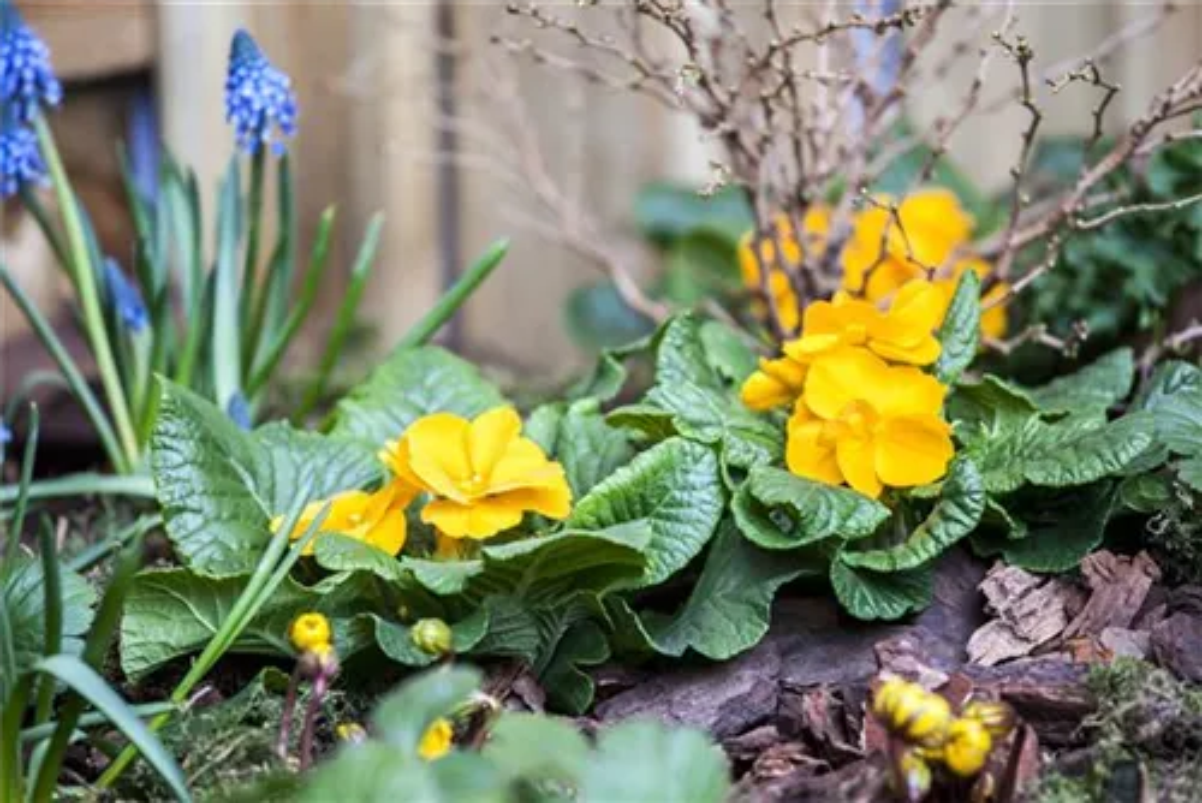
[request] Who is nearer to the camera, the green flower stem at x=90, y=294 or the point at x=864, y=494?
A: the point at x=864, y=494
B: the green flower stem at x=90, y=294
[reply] A: the point at x=864, y=494
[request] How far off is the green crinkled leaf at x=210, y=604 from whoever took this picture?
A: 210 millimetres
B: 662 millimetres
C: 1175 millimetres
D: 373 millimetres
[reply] B: 662 millimetres
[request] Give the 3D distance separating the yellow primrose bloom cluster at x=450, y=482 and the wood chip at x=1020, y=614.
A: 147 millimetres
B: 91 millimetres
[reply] A: 147 millimetres
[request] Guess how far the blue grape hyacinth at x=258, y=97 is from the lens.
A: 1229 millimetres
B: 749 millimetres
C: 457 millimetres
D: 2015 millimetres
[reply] B: 749 millimetres
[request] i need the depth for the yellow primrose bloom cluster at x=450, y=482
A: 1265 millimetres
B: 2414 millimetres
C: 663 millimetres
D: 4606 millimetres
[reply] C: 663 millimetres
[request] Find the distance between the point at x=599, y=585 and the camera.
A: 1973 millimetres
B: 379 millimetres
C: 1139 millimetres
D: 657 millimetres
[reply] D: 657 millimetres
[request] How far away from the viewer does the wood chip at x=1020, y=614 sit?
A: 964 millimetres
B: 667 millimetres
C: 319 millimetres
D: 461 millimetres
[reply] B: 667 millimetres
